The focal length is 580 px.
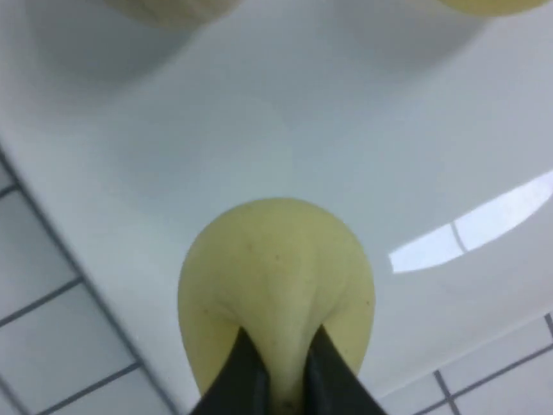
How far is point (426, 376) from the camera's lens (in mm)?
245

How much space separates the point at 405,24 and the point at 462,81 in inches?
1.16

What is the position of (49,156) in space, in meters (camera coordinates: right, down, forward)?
(-0.076, -0.017, 0.190)

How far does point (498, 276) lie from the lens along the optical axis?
0.226 m

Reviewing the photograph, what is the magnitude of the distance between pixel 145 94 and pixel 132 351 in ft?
0.336

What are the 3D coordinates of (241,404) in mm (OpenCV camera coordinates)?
(-5, 28, 83)

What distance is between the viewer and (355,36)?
19.9 centimetres

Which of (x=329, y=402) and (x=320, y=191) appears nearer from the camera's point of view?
(x=329, y=402)

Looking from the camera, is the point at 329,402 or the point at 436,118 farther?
the point at 436,118

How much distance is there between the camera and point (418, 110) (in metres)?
0.208

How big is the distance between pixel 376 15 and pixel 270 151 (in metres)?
0.057

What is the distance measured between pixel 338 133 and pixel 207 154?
0.152ft

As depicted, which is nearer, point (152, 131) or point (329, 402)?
point (329, 402)

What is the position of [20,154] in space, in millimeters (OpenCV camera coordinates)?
(-86, -18, 191)

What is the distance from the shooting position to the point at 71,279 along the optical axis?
0.213 m

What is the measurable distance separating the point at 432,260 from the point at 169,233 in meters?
0.099

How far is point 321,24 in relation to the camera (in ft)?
0.642

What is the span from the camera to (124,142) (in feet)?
0.631

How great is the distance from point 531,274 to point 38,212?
18.6cm

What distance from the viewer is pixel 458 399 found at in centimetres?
25.3

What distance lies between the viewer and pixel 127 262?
0.204 metres
